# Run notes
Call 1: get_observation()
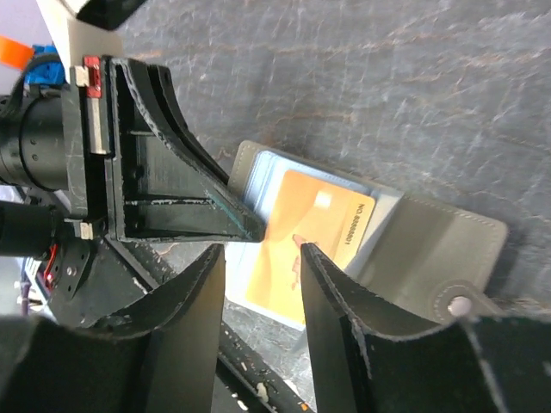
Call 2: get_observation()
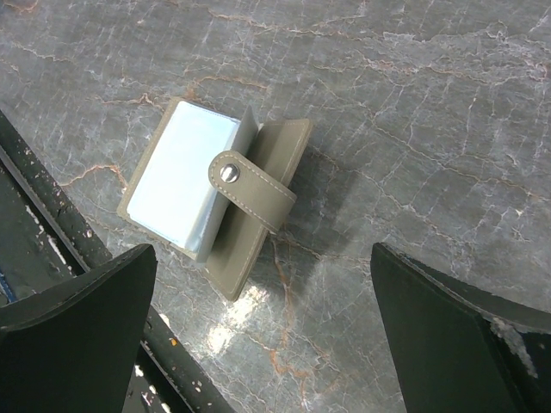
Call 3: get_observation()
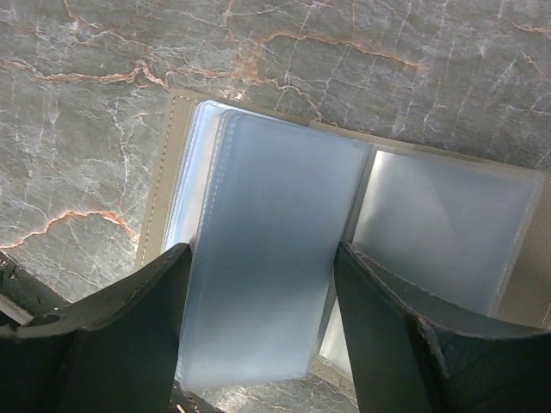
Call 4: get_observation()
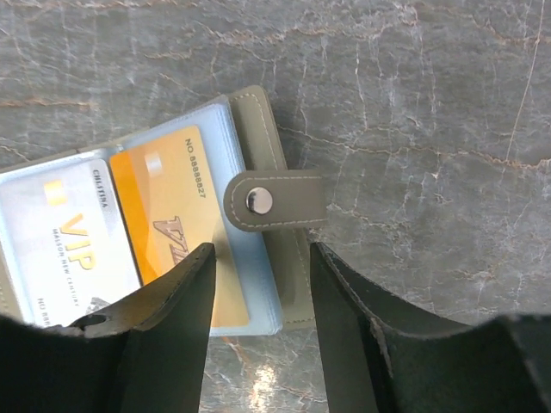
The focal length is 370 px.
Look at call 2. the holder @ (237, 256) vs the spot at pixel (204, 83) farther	The spot at pixel (204, 83)
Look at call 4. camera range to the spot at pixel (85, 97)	18.0 centimeters
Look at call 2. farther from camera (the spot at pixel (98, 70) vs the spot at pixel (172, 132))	The spot at pixel (98, 70)
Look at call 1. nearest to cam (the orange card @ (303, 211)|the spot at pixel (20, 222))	The orange card @ (303, 211)
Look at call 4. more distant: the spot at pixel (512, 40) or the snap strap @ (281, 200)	The spot at pixel (512, 40)
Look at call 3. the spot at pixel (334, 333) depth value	14.9 centimeters
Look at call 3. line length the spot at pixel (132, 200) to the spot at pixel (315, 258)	8.5 centimeters
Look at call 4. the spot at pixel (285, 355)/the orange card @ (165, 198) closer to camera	The orange card @ (165, 198)
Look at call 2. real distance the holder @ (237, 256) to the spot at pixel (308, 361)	7.7 centimeters
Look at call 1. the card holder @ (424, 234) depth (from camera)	19.9 centimeters
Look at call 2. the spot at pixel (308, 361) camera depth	21.6 centimeters
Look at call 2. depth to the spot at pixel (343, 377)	20.7 centimeters
